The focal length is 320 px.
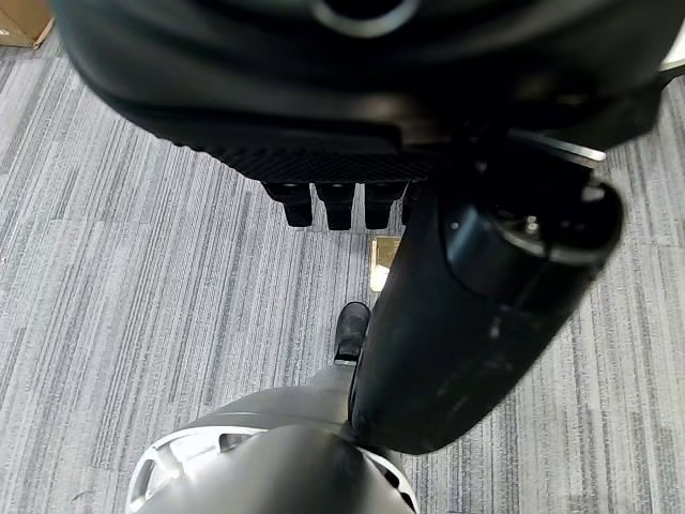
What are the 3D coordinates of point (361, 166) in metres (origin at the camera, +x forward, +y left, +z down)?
(0.074, -0.001, -0.023)

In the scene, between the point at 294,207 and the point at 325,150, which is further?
the point at 294,207

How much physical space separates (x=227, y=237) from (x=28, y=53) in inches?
35.00

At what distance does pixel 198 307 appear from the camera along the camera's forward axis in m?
0.66

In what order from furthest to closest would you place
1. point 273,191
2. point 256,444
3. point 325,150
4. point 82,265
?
point 82,265, point 273,191, point 256,444, point 325,150

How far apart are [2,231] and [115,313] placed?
14.63 inches

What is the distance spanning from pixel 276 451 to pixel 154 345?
66.9cm

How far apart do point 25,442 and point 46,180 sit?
574mm

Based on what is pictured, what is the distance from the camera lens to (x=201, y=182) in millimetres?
739

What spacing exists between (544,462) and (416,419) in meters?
0.64

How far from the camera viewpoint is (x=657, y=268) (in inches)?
24.69

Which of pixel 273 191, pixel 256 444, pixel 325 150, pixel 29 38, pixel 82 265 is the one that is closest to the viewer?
pixel 325 150

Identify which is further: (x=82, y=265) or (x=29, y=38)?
(x=29, y=38)

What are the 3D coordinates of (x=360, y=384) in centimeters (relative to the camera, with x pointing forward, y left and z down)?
(8.3, 0.0, 3.0)

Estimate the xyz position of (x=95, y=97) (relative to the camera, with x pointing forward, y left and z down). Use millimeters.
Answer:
(836, 681, -440)

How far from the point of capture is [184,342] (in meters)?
0.64

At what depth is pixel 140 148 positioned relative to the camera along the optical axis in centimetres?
77.7

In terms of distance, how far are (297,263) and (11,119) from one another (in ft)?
2.92

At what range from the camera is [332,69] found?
44 millimetres

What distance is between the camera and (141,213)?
722 millimetres

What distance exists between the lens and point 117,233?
711mm

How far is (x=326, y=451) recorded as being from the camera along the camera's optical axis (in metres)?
0.12

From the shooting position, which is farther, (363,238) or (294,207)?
(363,238)
